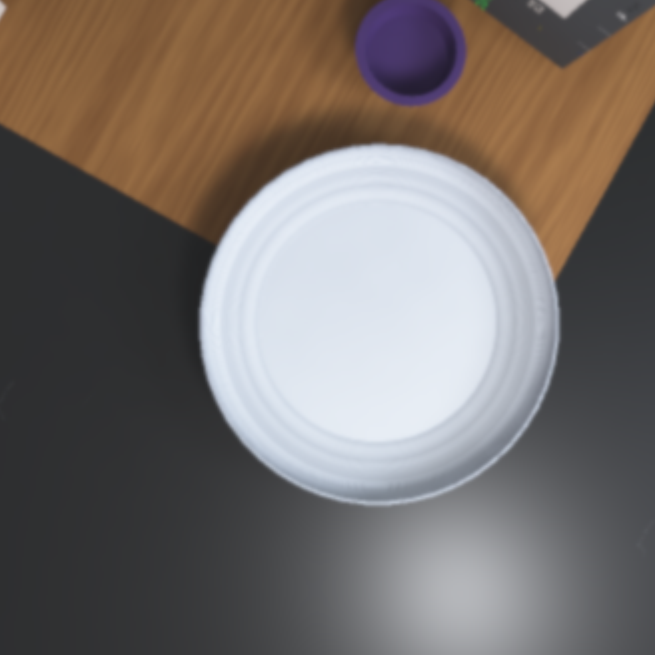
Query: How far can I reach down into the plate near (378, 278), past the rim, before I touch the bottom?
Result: 2.0cm
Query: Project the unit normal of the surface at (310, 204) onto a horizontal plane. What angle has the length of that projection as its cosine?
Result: 69 deg
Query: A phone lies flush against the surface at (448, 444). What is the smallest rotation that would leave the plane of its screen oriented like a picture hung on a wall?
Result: 67 deg
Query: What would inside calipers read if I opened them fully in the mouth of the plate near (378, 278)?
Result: 17.0cm
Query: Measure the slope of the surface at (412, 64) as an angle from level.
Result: 0 deg
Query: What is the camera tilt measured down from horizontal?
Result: 86 deg
